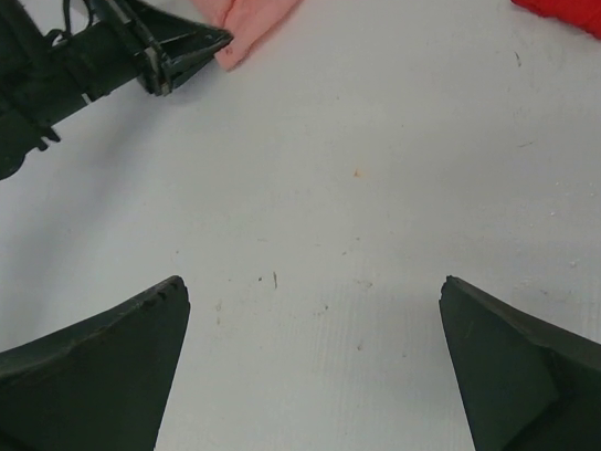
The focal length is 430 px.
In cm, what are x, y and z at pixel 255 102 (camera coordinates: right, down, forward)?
(-4.5, -12.6, 44.3)

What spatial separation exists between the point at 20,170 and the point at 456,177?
62.4 cm

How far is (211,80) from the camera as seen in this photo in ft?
1.58

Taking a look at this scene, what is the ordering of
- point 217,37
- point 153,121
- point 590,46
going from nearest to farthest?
point 590,46, point 217,37, point 153,121

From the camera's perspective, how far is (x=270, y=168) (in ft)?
1.37

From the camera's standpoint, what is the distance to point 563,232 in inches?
11.12

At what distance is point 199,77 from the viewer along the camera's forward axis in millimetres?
492

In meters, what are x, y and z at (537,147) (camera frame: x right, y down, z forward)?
(0.171, -0.056, 0.301)

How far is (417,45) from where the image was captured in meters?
0.36

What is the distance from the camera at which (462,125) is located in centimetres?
33.2

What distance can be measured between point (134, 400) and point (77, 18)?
70.5cm

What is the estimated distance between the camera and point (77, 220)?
552mm

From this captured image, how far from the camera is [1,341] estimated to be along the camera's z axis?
0.58 m

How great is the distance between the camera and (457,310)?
0.13 metres

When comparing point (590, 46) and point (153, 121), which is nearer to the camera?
point (590, 46)

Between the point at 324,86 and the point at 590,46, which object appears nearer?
the point at 590,46

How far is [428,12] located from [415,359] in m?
0.29

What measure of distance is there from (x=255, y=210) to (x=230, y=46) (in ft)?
0.59

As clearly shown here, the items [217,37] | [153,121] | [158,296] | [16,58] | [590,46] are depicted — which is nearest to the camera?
[158,296]

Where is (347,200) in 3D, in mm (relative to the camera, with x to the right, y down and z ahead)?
(41, -21, 369)

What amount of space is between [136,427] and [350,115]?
32.6 cm

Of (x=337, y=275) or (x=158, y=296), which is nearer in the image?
(x=158, y=296)

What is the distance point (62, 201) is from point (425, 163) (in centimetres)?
47.7
